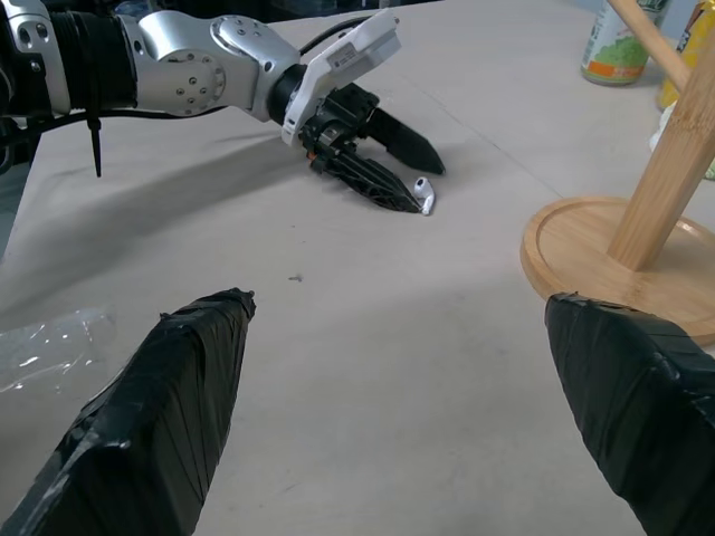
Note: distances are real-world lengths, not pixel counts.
- spatial distance point (485, 288) to point (180, 26): 26.2 centimetres
- point (180, 26) z-depth: 28.8 centimetres
- estimated depth of point (609, 154): 37.8 centimetres
- less depth (point (66, 183) vs point (388, 37)): point (388, 37)
- range to point (485, 288): 27.0 centimetres
- estimated depth of point (682, 176): 22.8 centimetres
- point (352, 89) depth: 33.1 centimetres
